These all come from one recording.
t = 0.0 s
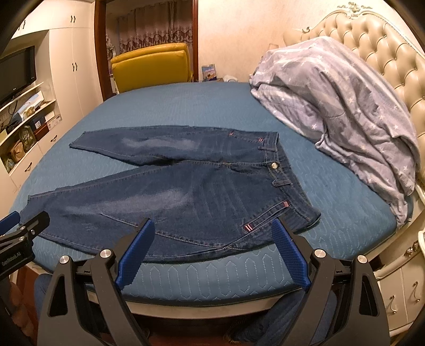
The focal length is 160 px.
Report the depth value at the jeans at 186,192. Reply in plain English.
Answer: Around 14.8 inches.
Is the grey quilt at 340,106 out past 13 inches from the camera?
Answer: yep
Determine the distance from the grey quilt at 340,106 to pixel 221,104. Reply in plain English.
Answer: approx 25.0 inches
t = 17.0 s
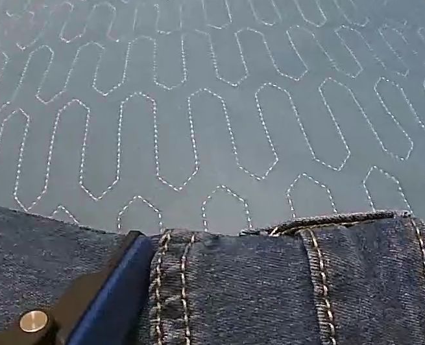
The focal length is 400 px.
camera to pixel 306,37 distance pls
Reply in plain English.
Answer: Roughly 9.9 inches.
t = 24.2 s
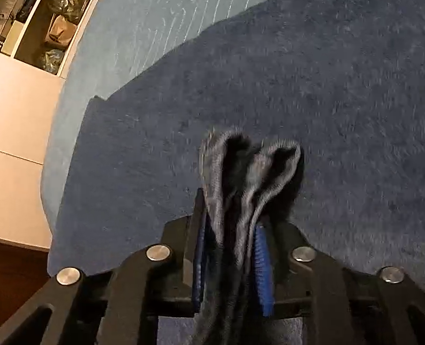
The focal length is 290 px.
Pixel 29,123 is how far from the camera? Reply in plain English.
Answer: I'd estimate 51.4 inches.
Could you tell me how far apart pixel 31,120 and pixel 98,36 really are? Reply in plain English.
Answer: About 41.8 inches.
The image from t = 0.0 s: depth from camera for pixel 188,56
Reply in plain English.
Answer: It's about 53.0 inches away.
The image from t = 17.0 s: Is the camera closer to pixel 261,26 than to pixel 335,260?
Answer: nope
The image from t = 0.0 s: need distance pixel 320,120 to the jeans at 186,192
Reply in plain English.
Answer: That's roughly 22.4 inches.
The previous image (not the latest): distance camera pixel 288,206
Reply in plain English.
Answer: Maybe 6.4 inches.
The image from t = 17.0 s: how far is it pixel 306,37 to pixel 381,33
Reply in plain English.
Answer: I get 2.4 inches.
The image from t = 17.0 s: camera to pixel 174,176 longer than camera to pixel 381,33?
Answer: nope
